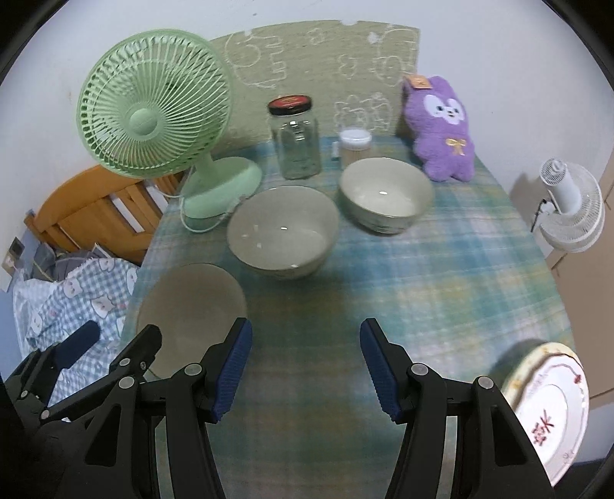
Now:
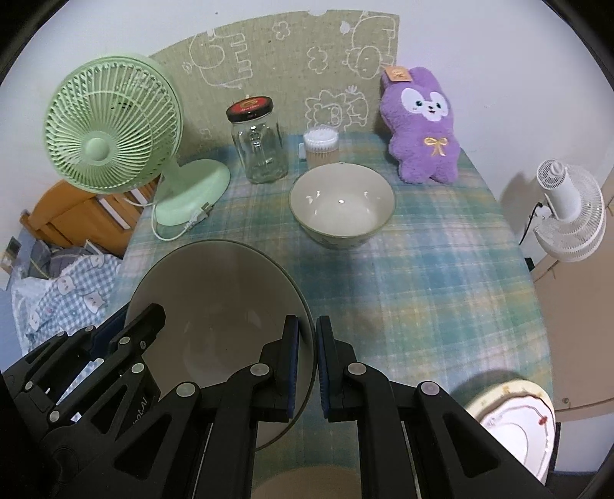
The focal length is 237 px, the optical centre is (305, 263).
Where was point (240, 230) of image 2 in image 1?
hidden
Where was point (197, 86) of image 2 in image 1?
[230, 83]
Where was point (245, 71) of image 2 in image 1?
[278, 72]
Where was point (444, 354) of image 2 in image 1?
[487, 325]
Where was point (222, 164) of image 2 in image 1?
[253, 162]
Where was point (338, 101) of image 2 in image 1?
[364, 106]
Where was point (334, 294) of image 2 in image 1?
[384, 276]
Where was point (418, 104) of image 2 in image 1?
[439, 108]
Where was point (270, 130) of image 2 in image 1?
[308, 127]
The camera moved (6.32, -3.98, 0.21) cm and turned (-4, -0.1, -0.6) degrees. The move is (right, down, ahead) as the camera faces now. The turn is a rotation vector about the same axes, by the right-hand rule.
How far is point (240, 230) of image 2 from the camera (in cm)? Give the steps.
In image 1: hidden, so can't triangulate
Estimated depth ≈ 34.3 cm
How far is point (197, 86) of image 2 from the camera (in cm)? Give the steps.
In image 1: (230, 83)
Lens distortion: too large to triangulate
Estimated depth ≈ 32.0 cm
